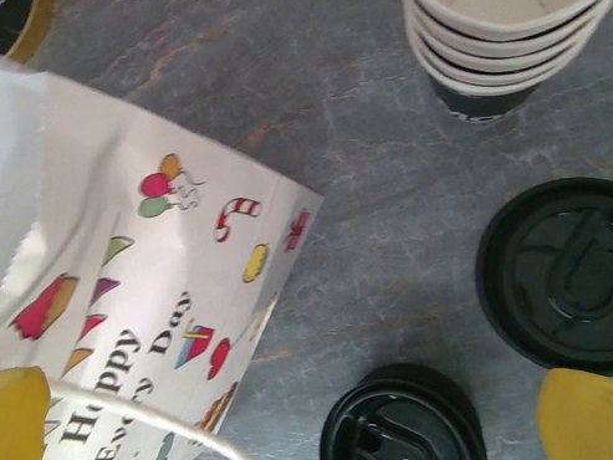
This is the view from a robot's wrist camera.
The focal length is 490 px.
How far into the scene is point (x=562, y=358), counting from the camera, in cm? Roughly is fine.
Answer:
21 cm.
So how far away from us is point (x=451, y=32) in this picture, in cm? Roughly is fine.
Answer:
19 cm.
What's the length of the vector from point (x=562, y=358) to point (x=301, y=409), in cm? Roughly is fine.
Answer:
20 cm.
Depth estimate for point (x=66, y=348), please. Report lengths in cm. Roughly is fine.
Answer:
16 cm.
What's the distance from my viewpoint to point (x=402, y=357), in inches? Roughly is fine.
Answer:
14 in.
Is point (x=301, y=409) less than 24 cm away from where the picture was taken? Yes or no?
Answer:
No.
